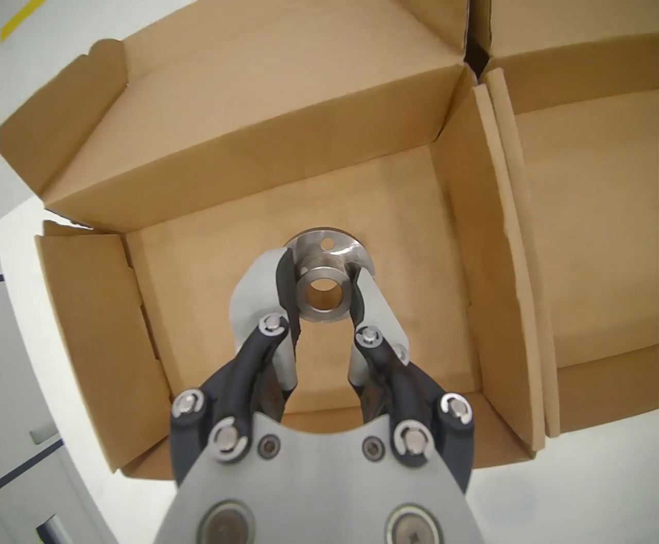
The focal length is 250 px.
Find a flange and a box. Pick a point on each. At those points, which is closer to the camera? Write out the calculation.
Flange: pixel (328, 257), depth ≈ 12.5 cm
Box: pixel (197, 142), depth ≈ 15.0 cm
Depths: 12.5 < 15.0
Answer: flange
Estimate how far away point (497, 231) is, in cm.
13.3
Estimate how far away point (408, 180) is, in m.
0.189
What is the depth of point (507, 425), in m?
0.158
